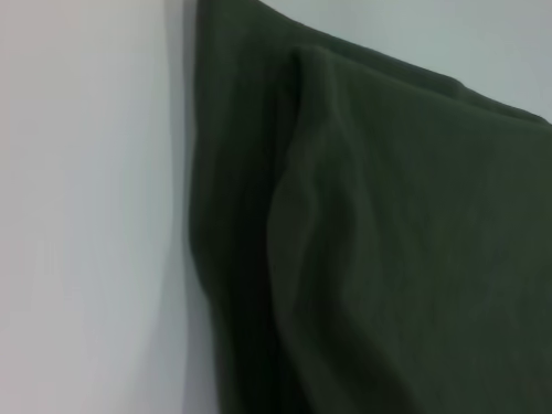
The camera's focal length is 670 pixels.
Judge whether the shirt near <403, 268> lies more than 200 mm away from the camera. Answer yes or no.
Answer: Yes.
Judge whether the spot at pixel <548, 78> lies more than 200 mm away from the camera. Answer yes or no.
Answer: Yes.
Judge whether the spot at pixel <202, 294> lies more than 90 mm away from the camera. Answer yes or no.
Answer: Yes.
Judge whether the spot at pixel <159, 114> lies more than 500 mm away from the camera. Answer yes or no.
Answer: No.
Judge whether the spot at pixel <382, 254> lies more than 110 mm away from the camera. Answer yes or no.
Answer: Yes.
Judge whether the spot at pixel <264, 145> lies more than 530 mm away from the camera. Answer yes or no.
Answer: No.
